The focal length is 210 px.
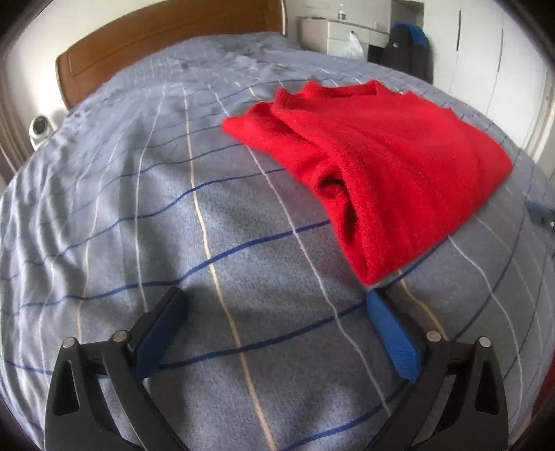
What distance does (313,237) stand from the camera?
0.11 m

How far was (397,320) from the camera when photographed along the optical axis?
0.228 ft

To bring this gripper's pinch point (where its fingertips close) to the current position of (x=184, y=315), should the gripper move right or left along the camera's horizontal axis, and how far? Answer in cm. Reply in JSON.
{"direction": "left", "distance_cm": 4.1}

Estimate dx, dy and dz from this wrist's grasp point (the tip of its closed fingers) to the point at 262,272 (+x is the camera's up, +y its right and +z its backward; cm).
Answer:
(1.5, -0.6, 3.3)

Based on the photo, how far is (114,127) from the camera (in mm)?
272

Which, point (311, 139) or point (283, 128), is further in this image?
point (283, 128)

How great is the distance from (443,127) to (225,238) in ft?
0.86

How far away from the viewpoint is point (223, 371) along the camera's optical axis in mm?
70

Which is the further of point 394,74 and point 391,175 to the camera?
point 394,74

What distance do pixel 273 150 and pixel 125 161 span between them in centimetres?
14.6

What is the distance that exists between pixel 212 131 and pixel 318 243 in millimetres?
165

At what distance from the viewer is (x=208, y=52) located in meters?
0.79

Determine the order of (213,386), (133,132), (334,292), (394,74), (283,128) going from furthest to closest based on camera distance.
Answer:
(394,74)
(133,132)
(283,128)
(334,292)
(213,386)

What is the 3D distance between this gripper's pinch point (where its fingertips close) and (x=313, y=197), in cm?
6.0

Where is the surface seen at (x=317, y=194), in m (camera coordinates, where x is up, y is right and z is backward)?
(0.021, 0.025, -0.126)

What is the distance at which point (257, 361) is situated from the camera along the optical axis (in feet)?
0.24

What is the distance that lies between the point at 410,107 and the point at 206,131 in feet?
0.98

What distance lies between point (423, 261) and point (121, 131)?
385mm

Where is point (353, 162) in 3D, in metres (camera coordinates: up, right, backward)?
(0.034, 0.040, -0.100)

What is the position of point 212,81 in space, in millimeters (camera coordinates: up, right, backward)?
(339, -143, -388)

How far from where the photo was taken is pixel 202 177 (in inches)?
5.64

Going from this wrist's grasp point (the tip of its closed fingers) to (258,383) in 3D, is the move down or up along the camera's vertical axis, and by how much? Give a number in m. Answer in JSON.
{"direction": "down", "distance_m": 0.023}

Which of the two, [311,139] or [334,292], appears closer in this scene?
[334,292]

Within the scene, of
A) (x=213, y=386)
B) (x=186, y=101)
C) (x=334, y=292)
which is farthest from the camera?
(x=186, y=101)

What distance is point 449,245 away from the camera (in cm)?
10.2

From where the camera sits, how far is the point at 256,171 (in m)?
0.15
